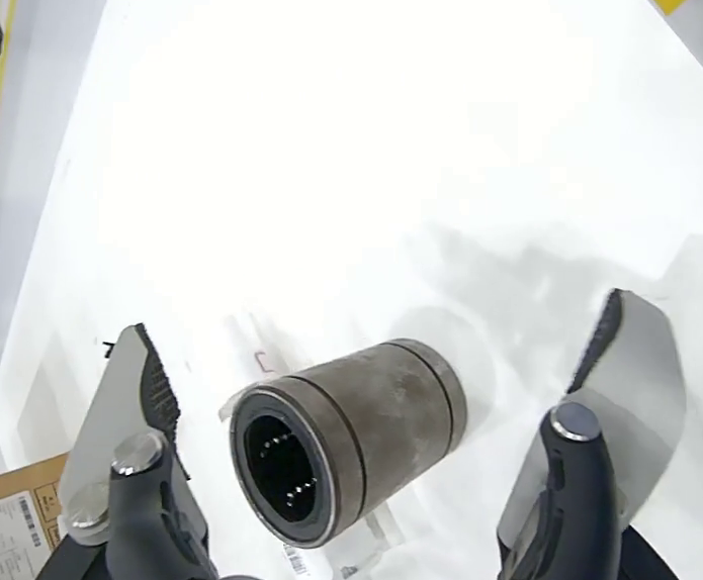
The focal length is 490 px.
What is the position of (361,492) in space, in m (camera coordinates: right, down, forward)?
(0.001, 0.062, 0.144)

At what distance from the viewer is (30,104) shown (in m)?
2.542

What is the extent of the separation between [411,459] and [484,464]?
0.035 metres

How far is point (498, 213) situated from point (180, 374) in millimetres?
255

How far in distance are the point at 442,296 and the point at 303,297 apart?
0.262 ft

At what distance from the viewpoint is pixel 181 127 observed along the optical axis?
0.947ft

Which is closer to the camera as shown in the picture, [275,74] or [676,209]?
[676,209]

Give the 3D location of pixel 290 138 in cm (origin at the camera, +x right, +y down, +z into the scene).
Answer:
(-3.0, -6.7, 22.5)

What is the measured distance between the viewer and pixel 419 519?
0.203 m

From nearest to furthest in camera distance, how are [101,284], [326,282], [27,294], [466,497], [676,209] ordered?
1. [676,209]
2. [466,497]
3. [326,282]
4. [101,284]
5. [27,294]

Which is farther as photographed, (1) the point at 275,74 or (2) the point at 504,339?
(1) the point at 275,74

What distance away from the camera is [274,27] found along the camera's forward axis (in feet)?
0.724

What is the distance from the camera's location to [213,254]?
0.285 m

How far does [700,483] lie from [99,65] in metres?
0.414

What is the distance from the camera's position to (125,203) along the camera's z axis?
1.167 feet

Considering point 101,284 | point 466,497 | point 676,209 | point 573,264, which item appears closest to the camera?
point 676,209

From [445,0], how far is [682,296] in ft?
0.397

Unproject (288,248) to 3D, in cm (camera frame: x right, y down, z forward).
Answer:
(-3.3, -1.9, 23.8)

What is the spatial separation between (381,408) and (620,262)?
8.5 centimetres

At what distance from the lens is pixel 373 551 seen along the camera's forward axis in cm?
21.3

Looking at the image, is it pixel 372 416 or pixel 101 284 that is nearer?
pixel 372 416

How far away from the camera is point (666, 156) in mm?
121

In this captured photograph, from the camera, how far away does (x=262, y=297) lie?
10.19 inches
